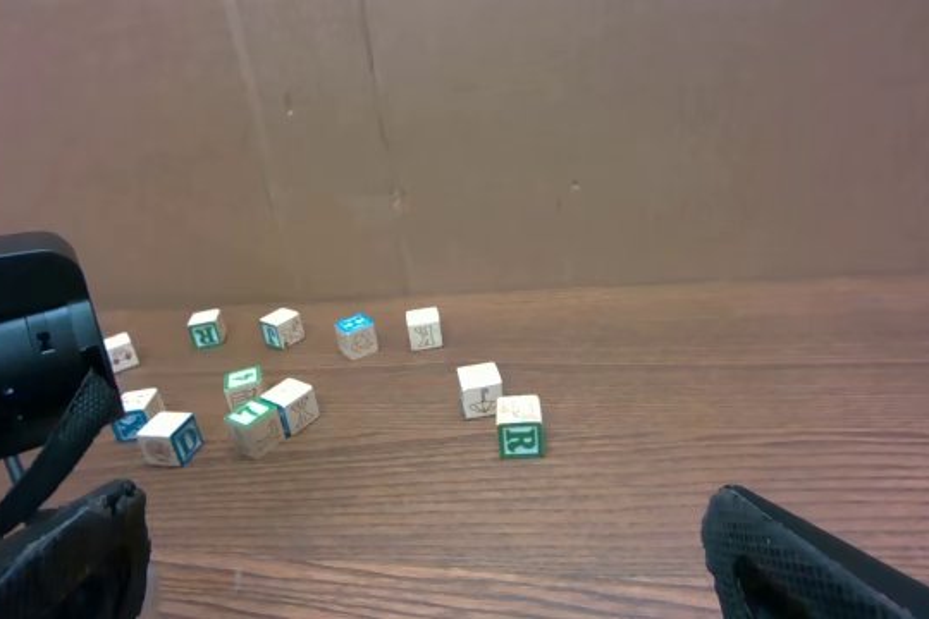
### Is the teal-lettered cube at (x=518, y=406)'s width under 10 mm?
nope

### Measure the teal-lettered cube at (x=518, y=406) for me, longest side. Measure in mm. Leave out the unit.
42

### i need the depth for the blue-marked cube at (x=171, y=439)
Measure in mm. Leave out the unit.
411

